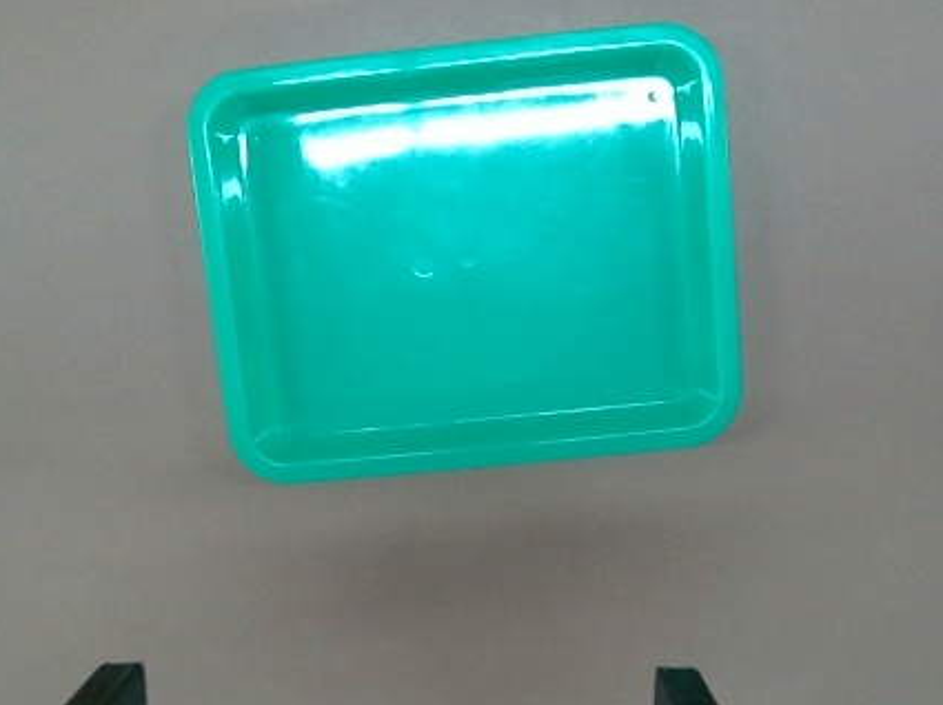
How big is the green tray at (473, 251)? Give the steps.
True size: about 32.9 cm
Opposite edges: (209, 283), (730, 229)
Size in the image = sqrt((730 - 209)^2 + (283 - 229)^2) = 524 px
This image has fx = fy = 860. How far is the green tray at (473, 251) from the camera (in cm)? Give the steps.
Distance from the camera = focal length * true size / size in the image = 860 * 32.9 / 524 = 54.0 cm
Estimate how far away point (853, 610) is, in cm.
59.4
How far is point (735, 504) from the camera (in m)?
0.587
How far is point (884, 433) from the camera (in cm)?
57.7
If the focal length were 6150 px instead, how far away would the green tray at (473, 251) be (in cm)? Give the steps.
Distance from the camera = focal length * true size / size in the image = 6150 * 32.9 / 524 = 386.1 cm
